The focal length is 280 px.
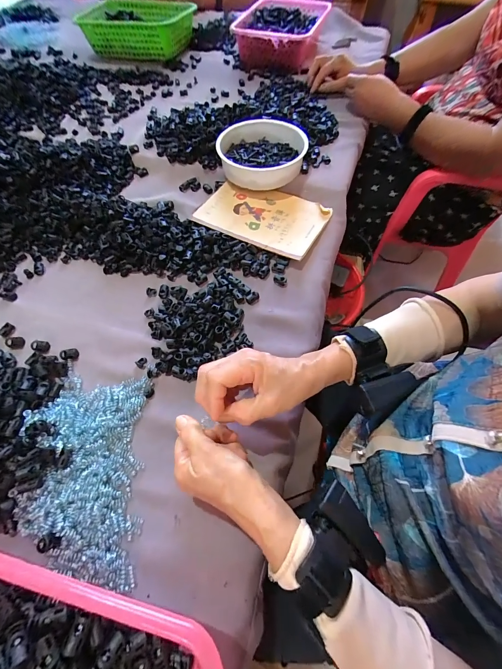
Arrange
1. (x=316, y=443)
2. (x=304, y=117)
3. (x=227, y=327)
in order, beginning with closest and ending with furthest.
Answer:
1. (x=227, y=327)
2. (x=304, y=117)
3. (x=316, y=443)

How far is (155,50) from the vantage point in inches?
30.19

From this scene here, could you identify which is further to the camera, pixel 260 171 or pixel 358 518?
pixel 260 171

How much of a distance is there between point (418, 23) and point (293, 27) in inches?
61.65

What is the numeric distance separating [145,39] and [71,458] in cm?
101.6

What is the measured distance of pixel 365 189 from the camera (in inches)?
28.79

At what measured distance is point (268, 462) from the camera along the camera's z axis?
311 mm

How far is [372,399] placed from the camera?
11.46 inches

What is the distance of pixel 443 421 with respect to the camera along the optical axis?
235mm

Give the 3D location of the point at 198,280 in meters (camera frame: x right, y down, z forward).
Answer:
(-0.080, -0.083, 0.435)

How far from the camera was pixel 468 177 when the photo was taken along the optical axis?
2.002ft

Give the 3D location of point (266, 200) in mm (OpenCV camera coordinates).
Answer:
(28, -246, 520)

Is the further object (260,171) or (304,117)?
(304,117)

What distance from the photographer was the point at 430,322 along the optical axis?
309mm

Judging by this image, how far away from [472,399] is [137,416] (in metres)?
0.335

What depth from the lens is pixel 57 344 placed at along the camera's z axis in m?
0.387

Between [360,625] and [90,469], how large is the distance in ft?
0.899

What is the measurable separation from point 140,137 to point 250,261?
0.408 meters

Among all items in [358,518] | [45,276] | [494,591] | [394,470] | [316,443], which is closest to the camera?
[494,591]

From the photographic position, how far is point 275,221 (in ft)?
1.603

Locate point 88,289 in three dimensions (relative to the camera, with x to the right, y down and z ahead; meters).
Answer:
(-0.250, -0.069, 0.438)

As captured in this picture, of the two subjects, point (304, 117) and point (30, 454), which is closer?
point (30, 454)

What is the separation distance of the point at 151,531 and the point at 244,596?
0.344ft
